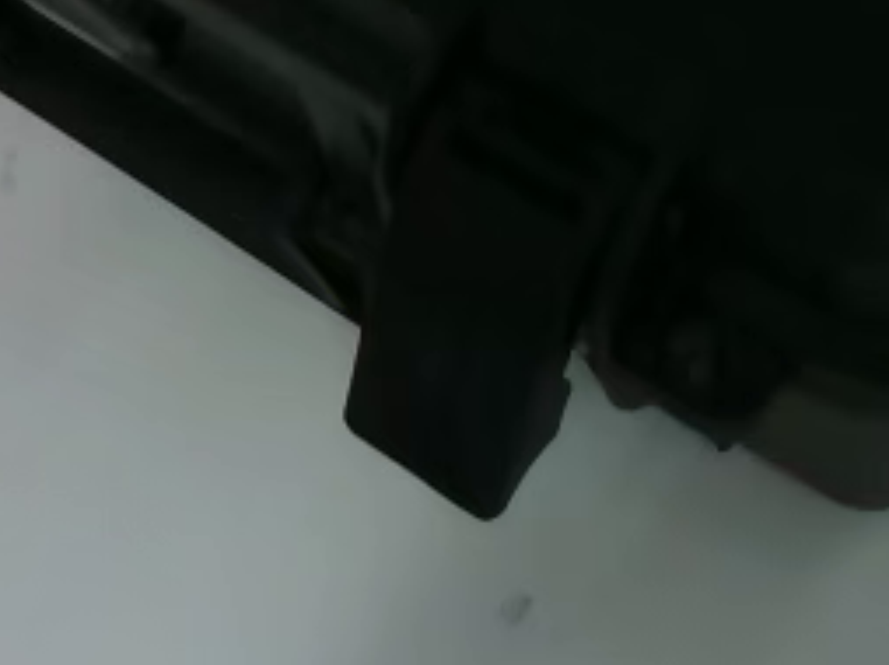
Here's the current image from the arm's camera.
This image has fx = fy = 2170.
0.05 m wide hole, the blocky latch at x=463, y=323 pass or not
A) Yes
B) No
A)
